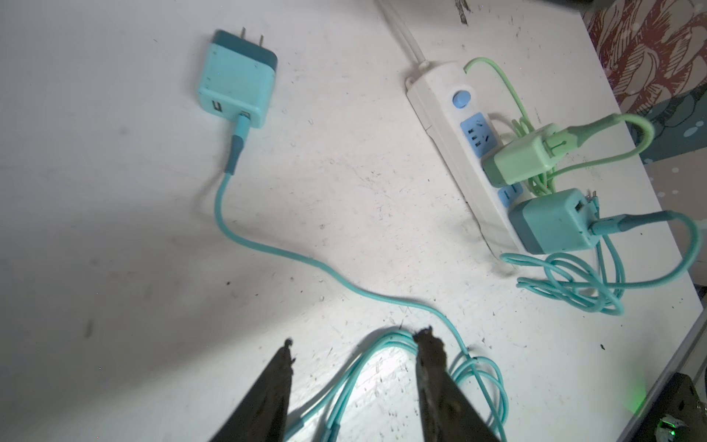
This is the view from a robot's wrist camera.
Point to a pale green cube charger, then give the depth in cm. <524, 158>, 19.0 centimetres
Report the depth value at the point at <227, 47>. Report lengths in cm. That's 16.0 centimetres.
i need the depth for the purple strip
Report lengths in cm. I'd need a view that shows the purple strip, and this one doesn't.
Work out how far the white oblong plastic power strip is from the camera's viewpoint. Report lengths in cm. Roughly 21.9 centimetres from the viewpoint.
